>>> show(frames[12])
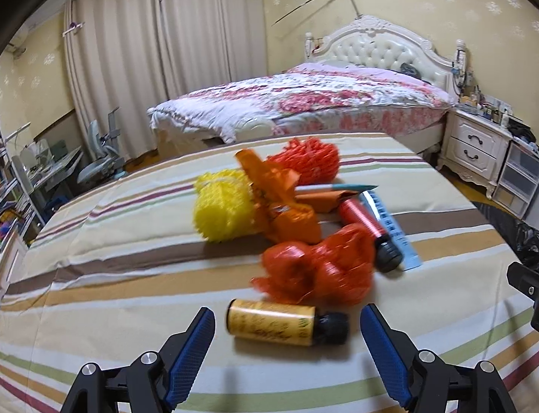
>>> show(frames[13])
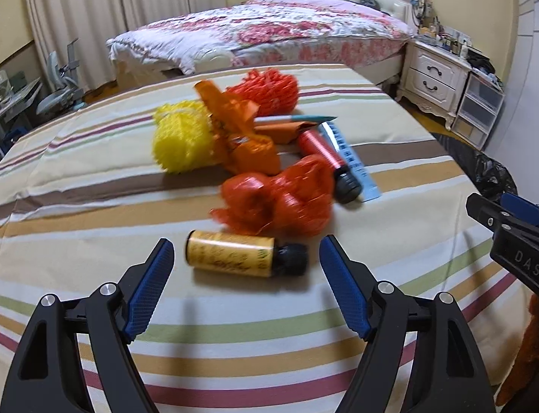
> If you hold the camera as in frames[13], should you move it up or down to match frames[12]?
Up
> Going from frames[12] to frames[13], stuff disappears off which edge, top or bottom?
Top
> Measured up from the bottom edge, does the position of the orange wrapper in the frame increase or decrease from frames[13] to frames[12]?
Decrease
